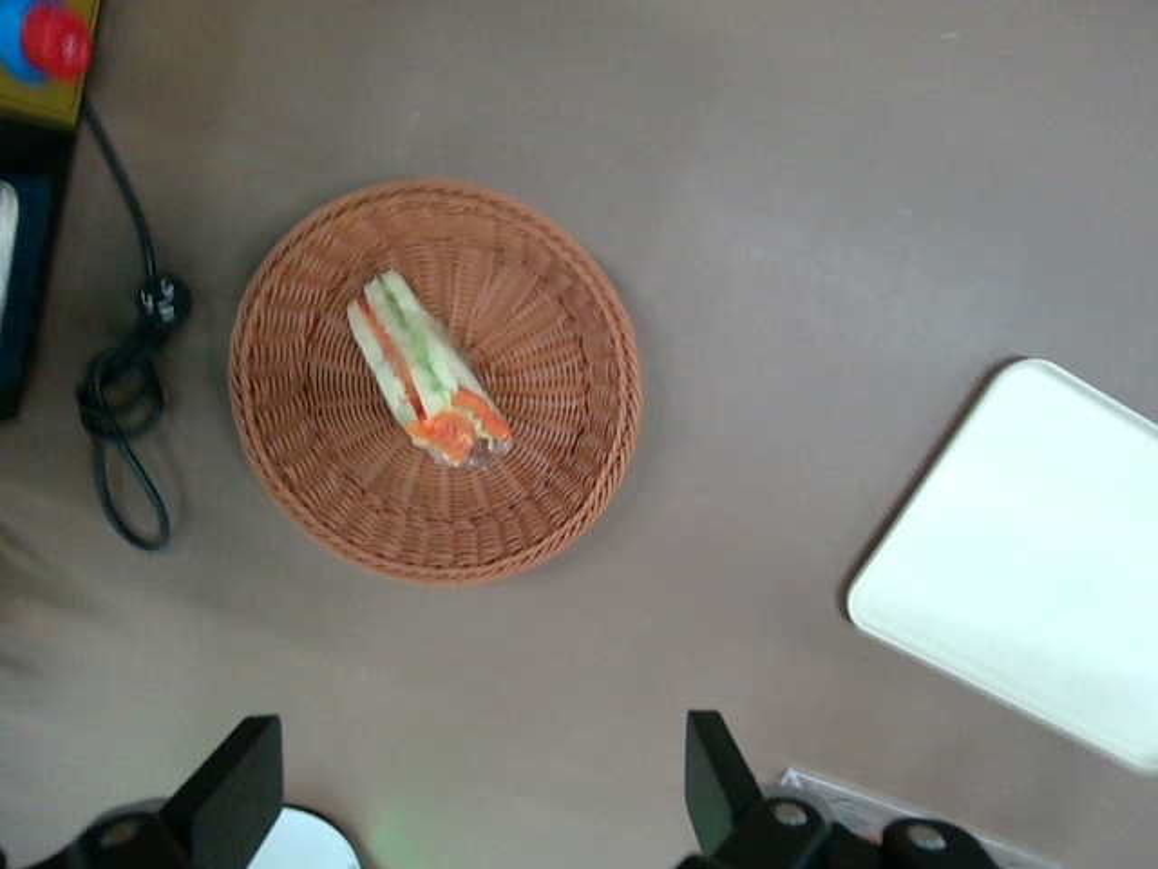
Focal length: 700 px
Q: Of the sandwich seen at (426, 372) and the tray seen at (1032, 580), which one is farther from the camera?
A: tray
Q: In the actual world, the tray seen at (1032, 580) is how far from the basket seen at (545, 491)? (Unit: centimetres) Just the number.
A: 42.8
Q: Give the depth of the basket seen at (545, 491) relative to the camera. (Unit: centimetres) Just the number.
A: 55.5
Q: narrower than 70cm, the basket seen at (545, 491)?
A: yes
